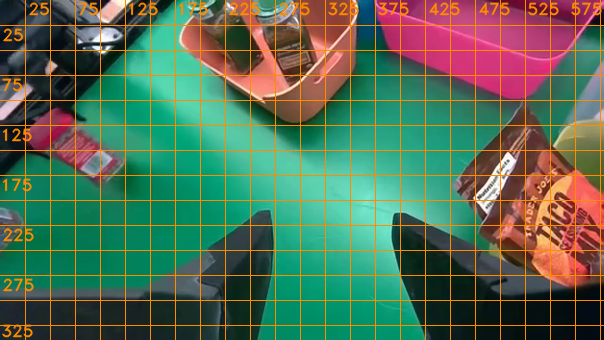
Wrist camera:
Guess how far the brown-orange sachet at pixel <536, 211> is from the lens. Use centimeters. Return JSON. {"answer_cm": 20.2}
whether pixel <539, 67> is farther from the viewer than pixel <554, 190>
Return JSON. {"answer": true}
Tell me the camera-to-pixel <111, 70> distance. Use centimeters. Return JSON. {"answer_cm": 55.4}
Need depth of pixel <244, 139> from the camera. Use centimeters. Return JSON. {"answer_cm": 39.5}
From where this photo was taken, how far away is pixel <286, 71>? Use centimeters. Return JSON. {"answer_cm": 37.5}
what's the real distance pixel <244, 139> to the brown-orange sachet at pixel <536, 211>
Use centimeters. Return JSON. {"answer_cm": 31.0}
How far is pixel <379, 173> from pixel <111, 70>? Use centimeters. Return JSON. {"answer_cm": 52.6}
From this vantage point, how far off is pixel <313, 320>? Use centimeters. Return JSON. {"answer_cm": 28.4}
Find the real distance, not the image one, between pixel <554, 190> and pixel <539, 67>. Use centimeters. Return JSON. {"answer_cm": 11.9}
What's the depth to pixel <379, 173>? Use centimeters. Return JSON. {"answer_cm": 32.3}
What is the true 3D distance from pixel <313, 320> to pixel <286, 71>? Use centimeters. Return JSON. {"answer_cm": 27.9}
